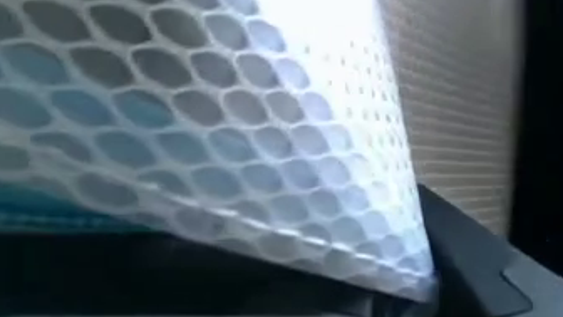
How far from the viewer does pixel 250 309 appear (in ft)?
0.209

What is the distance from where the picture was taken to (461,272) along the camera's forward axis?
0.068 meters

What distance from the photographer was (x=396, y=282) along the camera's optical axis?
0.233 ft

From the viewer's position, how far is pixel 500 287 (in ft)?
0.208

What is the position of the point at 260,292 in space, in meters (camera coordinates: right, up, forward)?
(-0.002, -0.016, 0.068)

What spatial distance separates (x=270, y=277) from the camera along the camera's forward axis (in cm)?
6.8

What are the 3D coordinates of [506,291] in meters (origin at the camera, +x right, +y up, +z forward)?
(0.027, -0.016, 0.062)

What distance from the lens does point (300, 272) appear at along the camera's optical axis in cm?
6.9

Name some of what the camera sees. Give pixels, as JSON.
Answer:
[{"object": "mesh", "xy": [342, 212]}]

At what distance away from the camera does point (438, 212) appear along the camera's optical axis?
0.284 feet

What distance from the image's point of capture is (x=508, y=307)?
0.059 m
